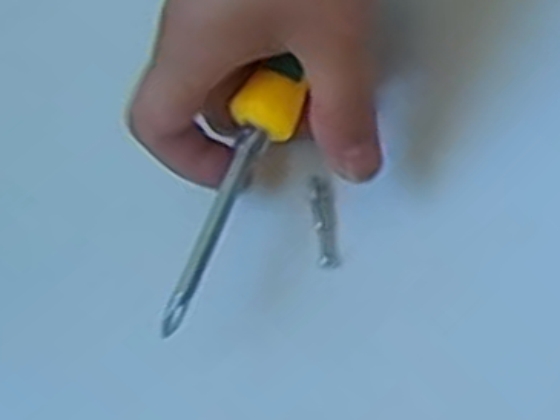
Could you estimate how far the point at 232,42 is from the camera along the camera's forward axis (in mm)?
324

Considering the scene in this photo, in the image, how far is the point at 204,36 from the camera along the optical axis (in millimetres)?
322

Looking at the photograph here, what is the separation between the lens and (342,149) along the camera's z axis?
33.4cm

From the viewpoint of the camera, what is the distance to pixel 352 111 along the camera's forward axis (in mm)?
331

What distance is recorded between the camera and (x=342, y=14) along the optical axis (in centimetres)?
31.9

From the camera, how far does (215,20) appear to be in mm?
320

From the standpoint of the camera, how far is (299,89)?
35.4cm

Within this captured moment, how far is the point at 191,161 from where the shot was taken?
0.35 metres

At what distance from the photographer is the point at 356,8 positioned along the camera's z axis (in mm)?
320
